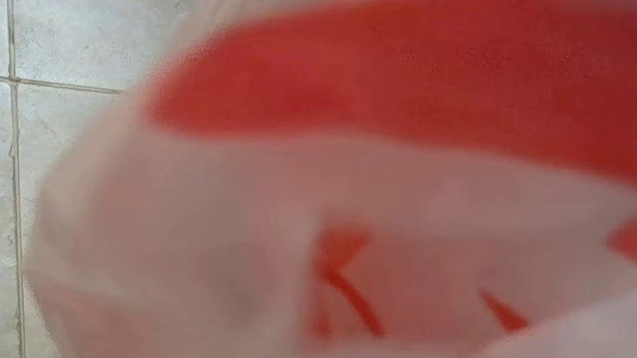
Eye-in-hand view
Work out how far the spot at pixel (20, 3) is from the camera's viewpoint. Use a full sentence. From where the picture was taken, the spot at pixel (20, 3) is about 264 millimeters away.
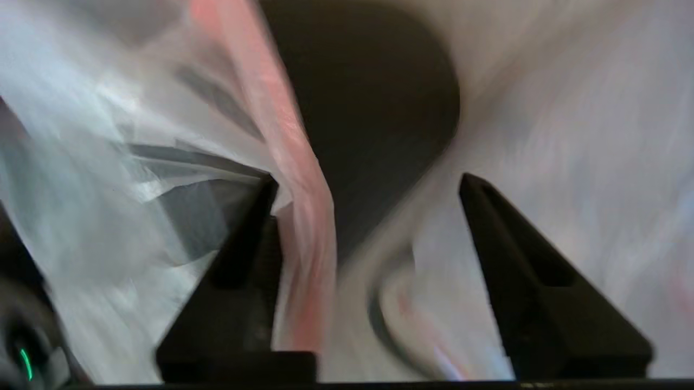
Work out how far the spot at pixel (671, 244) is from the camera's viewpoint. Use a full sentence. From where the picture was taken, the spot at pixel (671, 244) is about 192 millimeters away.
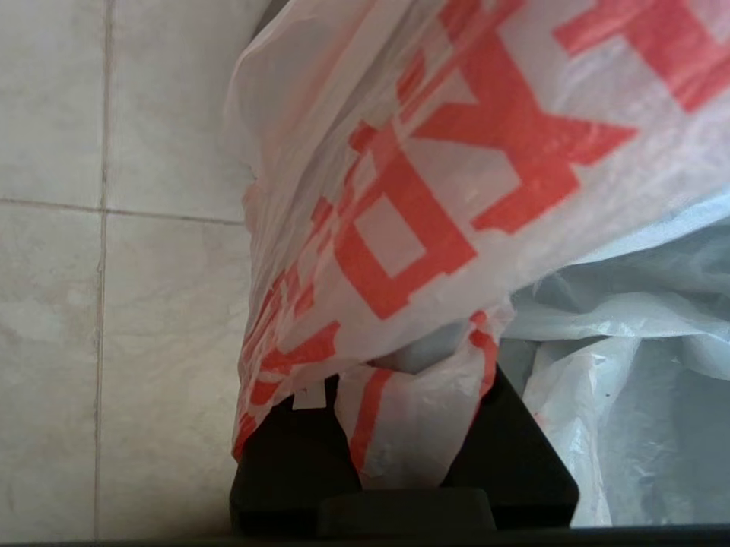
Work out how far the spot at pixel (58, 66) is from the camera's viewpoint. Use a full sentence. From where the picture was taken, the spot at pixel (58, 66) is about 268 millimeters away.
